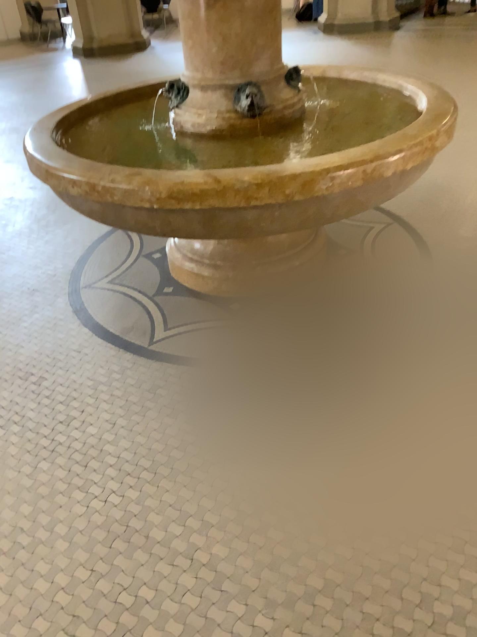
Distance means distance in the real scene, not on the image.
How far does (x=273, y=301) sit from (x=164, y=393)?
79 centimetres

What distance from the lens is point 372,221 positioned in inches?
125

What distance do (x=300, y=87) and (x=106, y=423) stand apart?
2.12 meters

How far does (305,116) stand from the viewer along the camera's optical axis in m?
2.54

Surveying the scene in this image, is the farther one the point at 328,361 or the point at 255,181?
the point at 328,361

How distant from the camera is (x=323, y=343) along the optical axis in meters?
2.29

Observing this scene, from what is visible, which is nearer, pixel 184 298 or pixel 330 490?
pixel 330 490

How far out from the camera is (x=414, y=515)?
1.58 m

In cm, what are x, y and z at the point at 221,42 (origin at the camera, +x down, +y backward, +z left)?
(-114, -219, 8)

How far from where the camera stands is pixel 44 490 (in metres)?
1.75

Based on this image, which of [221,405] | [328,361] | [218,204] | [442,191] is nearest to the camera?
[218,204]

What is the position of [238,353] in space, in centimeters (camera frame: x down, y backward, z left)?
(16, -228, 0)

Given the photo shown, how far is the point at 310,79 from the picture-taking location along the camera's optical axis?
3.06 metres

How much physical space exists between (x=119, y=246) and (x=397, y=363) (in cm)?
183

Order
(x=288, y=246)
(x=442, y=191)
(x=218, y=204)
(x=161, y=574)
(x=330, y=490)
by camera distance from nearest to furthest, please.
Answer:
(x=161, y=574) < (x=330, y=490) < (x=218, y=204) < (x=288, y=246) < (x=442, y=191)

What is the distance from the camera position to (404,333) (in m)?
2.30

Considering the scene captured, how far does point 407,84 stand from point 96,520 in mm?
2455

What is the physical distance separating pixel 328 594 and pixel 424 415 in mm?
761

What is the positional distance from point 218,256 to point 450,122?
46.5 inches

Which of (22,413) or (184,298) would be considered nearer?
(22,413)

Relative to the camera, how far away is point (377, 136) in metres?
2.48

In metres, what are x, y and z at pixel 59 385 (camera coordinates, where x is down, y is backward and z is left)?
(0.29, -2.18, 0.74)

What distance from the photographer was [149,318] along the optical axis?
2543 millimetres
